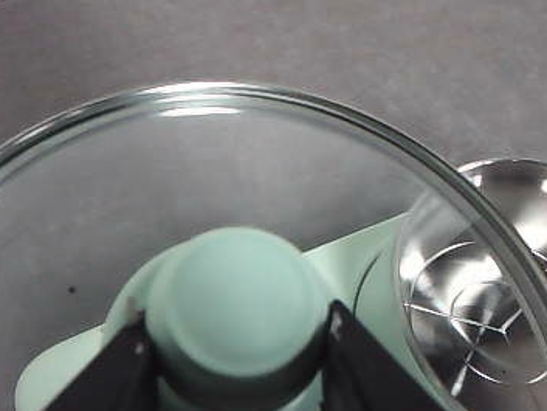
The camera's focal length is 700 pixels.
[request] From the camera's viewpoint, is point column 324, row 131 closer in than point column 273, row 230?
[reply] yes
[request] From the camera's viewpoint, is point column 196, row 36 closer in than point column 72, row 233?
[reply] no
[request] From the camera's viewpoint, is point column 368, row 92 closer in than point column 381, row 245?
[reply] no
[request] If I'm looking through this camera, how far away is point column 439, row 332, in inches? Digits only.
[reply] 15.4
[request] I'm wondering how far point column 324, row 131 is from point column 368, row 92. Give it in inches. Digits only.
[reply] 15.8
